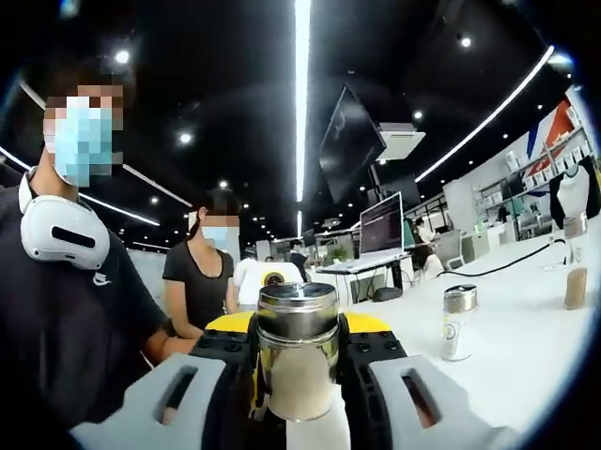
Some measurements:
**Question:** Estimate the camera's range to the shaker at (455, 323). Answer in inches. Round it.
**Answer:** 6 inches

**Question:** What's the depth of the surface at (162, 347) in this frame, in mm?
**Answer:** 269 millimetres

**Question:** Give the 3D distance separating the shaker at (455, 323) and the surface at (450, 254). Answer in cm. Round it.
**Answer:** 280 centimetres

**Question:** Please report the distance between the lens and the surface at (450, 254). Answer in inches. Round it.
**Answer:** 84 inches

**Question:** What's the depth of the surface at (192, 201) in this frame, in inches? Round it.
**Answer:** 196 inches

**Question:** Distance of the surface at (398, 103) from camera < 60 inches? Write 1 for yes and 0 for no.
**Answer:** 0

